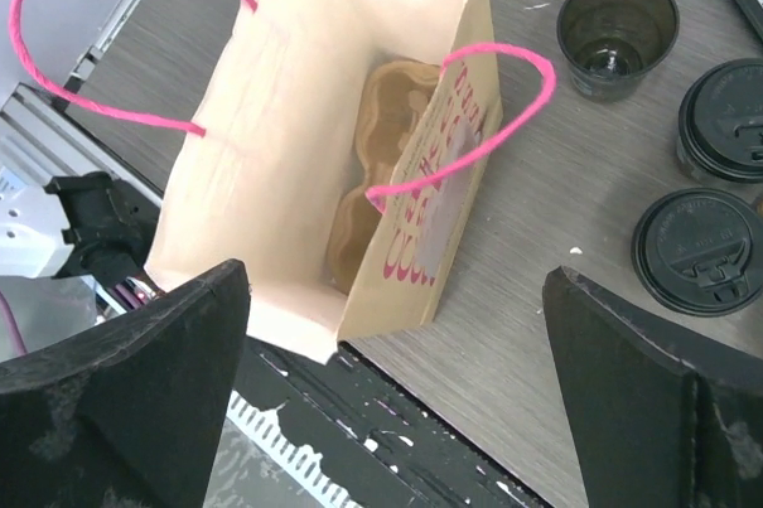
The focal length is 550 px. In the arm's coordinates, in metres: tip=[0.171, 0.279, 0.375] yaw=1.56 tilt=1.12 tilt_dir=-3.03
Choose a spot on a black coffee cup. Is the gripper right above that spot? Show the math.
Black coffee cup: at (752, 122)
Spot straight below the gripper: (505, 319)
Gap right in the picture ~ 0.185 m
Gap up in the picture ~ 0.127 m
Picture right, in the arm's axes = (cos(yaw), sin(yaw)) = (cos(1.56), sin(1.56)) = (0.011, 1.000)
Picture up, in the arm's axes = (-sin(yaw), cos(yaw)) = (-1.000, 0.011)
Move = gap right * picture right + gap up * picture up = 0.185 * (0.011, 1.000) + 0.127 * (-1.000, 0.011) = (-0.125, 0.186) m
Target = tip + move = (0.171, 0.279) + (-0.125, 0.186) = (0.046, 0.465) m
Distance to move = sqrt((-0.125)**2 + 0.186**2) = 0.224 m
Lined up (within 0.02 m)? 0.224 >= 0.02, so no
